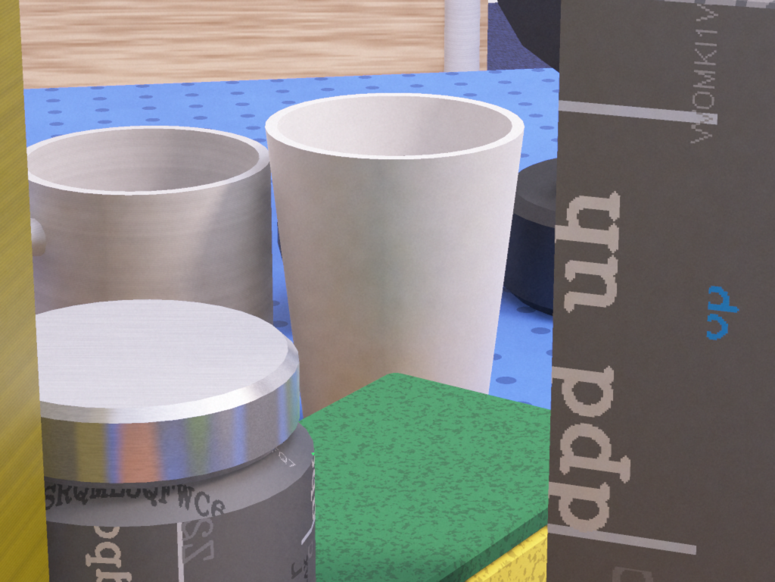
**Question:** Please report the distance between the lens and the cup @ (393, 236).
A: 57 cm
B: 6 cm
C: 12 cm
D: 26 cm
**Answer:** A: 57 cm

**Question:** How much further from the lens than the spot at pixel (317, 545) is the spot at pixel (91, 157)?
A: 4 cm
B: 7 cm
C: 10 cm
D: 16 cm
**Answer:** D: 16 cm

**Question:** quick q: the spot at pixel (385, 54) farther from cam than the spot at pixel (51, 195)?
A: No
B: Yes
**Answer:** B: Yes

